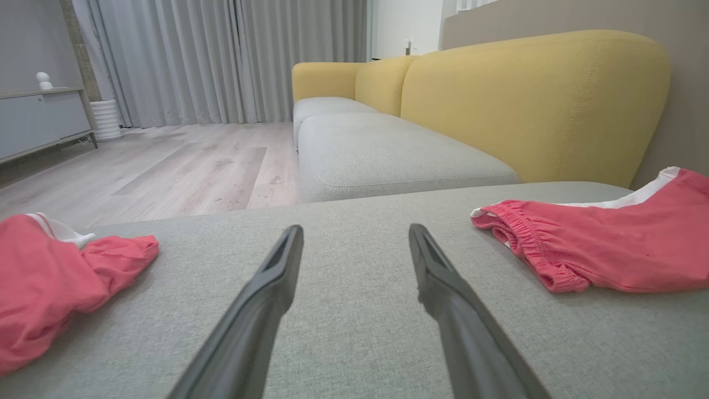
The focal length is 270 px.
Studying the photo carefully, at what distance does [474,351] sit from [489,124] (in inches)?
38.24

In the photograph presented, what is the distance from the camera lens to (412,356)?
188mm

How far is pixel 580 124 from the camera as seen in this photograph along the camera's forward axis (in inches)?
24.65

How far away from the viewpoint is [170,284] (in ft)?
0.821

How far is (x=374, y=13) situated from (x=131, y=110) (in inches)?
118.23

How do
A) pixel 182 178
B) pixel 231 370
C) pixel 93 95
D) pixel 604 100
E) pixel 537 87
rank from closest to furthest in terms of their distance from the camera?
pixel 231 370 → pixel 604 100 → pixel 537 87 → pixel 182 178 → pixel 93 95

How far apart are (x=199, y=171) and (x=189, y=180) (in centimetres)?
16.5

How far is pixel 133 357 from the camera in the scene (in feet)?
0.603

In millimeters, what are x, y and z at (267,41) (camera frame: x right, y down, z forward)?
(-1017, -1993, 3127)

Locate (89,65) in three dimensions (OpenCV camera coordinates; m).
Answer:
(-2.406, -1.323, 2.320)

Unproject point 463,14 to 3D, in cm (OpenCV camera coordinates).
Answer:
(59.7, -108.2, 145.6)

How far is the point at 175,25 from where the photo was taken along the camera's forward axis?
112.99 inches

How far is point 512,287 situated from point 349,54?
12.291 feet

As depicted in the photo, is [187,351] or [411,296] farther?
[411,296]

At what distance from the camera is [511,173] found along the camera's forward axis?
2.392 ft

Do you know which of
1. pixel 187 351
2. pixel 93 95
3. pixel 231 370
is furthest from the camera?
pixel 93 95

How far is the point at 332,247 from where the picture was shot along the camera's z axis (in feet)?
0.983

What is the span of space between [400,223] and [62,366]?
1.079 feet

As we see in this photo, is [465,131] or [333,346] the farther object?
[465,131]

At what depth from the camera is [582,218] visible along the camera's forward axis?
272 mm

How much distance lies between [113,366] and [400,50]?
8.810ft

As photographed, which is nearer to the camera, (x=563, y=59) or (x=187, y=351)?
(x=187, y=351)

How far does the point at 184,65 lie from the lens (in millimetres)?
3033
